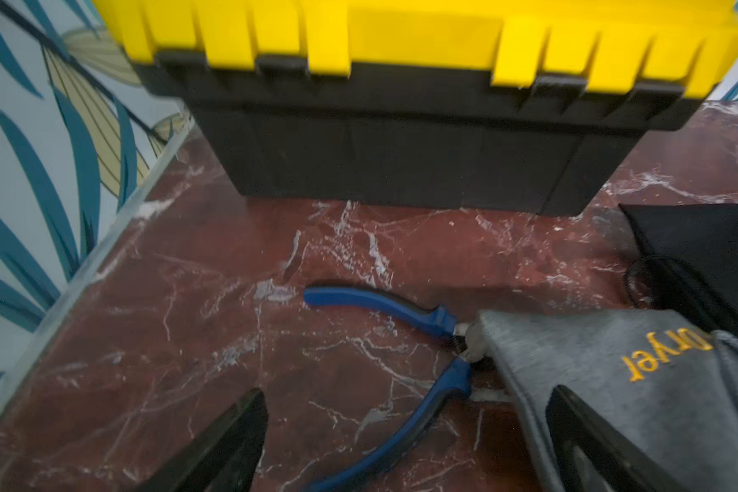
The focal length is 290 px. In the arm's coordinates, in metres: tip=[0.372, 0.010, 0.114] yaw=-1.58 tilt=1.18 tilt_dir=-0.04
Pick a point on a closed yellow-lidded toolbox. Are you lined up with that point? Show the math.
Closed yellow-lidded toolbox: at (419, 28)
Going straight down, the gripper lands at: (396, 436)
Gap right in the image ~ 0.004 m
Gap up in the image ~ 0.148 m
Image right, in the arm's axes = (cos(yaw), sin(yaw)) = (cos(-1.58), sin(-1.58)) = (-0.009, -1.000)
Image up, in the arm's axes = (-sin(yaw), cos(yaw)) = (1.000, -0.009)
Move = gap right * image right + gap up * image up = 0.004 * (-0.009, -1.000) + 0.148 * (1.000, -0.009) = (0.148, -0.005) m
Goal = tip + move = (0.372, 0.010) + (0.148, -0.005) = (0.520, 0.005) m
Distance to move = sqrt(0.148**2 + (-0.005)**2) = 0.148 m
Lined up (within 0.02 m)? 0.148 >= 0.02, so no
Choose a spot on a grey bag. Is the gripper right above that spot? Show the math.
Grey bag: at (617, 379)
Going straight down, the gripper lands at: (396, 436)
Gap right in the image ~ 0.094 m
Gap up in the image ~ 0.013 m
Image right, in the arm's axes = (cos(yaw), sin(yaw)) = (cos(-1.58), sin(-1.58)) = (-0.009, -1.000)
Image up, in the arm's axes = (-sin(yaw), cos(yaw)) = (1.000, -0.009)
Move = gap right * image right + gap up * image up = 0.094 * (-0.009, -1.000) + 0.013 * (1.000, -0.009) = (0.012, -0.094) m
Goal = tip + move = (0.372, 0.010) + (0.012, -0.094) = (0.384, -0.084) m
Distance to move = sqrt(0.012**2 + (-0.094)**2) = 0.095 m
Lined up (within 0.02 m)? 0.095 >= 0.02, so no
